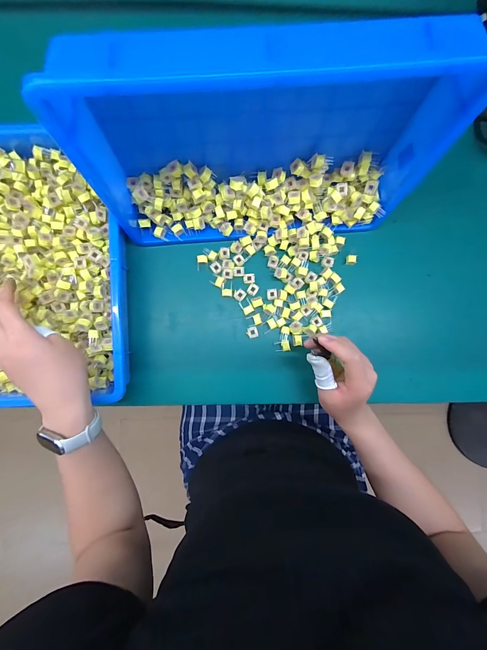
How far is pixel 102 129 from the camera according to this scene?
0.301 metres

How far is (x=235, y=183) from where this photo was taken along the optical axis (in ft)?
1.185

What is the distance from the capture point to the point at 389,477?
14.91 inches

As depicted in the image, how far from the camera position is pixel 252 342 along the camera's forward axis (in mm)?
432

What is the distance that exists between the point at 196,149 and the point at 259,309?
0.221m

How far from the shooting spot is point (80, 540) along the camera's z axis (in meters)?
0.341

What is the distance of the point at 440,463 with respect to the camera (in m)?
1.157

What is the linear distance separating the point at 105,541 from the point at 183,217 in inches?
16.06

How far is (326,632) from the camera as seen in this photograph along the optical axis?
28.7cm

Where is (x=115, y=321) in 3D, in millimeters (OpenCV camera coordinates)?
(-166, -5, 373)

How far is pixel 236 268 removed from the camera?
429 mm

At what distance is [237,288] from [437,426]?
116.1cm

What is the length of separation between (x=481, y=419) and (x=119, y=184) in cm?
143.2

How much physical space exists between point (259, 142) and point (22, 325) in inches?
13.37

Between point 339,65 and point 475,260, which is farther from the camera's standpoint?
point 475,260

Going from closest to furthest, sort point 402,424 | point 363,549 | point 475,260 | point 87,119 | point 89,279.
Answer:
point 87,119 < point 363,549 < point 89,279 < point 475,260 < point 402,424

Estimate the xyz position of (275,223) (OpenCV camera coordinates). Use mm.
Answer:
(46, -146, 411)

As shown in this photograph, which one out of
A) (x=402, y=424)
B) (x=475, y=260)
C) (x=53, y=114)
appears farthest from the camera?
(x=402, y=424)

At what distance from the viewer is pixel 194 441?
57.8 cm

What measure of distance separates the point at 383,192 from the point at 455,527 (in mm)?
452

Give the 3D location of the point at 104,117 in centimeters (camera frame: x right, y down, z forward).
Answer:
(-14.1, -21.0, 29.2)

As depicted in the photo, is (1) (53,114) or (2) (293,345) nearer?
(1) (53,114)

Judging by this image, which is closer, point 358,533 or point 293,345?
point 358,533
